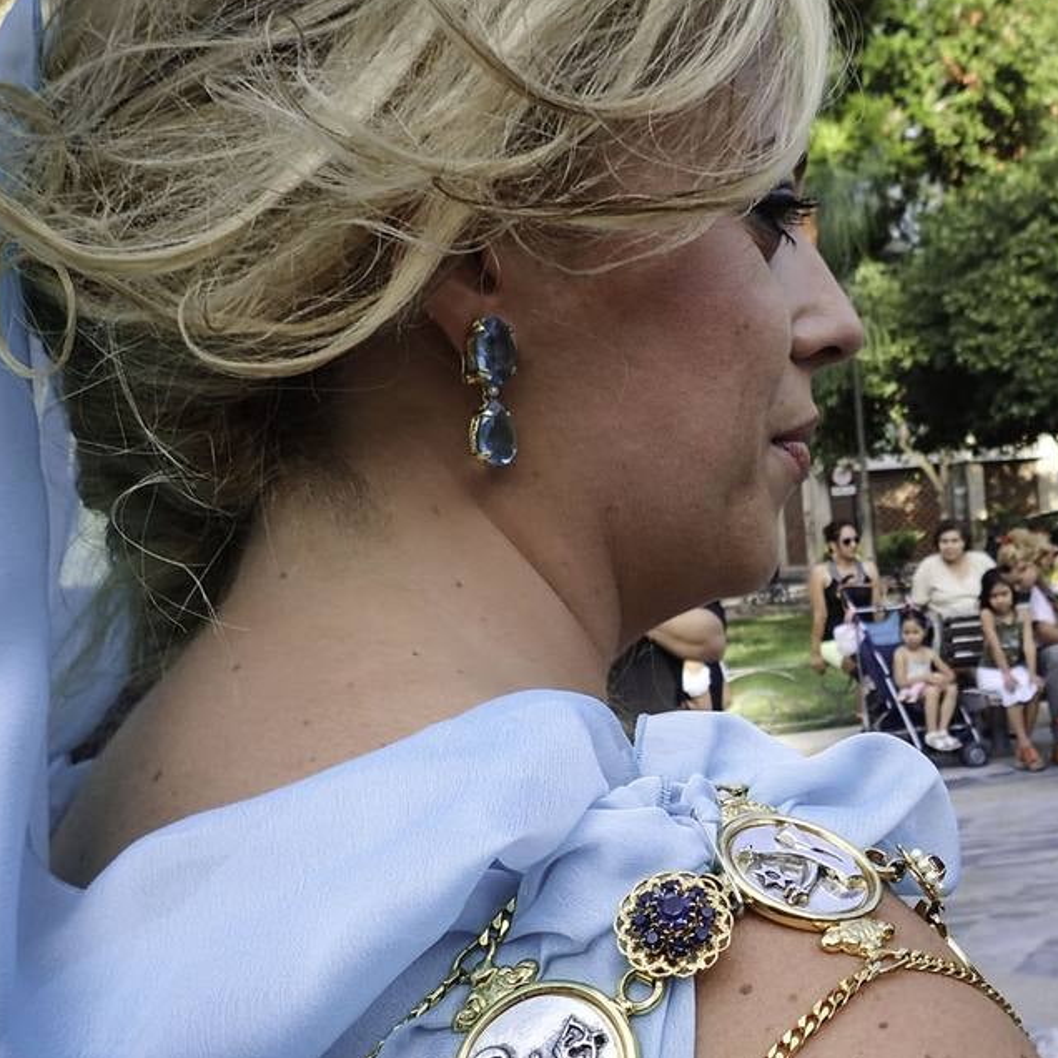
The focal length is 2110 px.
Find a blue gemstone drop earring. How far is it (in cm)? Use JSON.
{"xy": [491, 380], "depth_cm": 59.6}
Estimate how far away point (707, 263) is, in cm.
60.8
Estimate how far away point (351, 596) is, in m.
0.589
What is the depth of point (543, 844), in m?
0.531
